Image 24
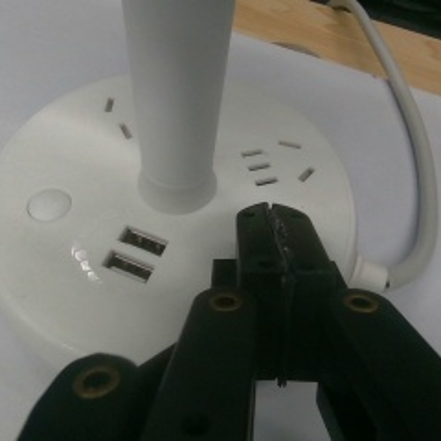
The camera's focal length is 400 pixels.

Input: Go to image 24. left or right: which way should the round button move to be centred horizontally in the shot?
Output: right
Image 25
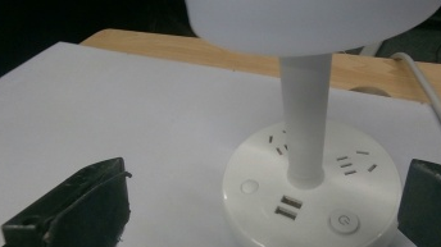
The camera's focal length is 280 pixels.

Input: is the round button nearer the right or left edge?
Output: right
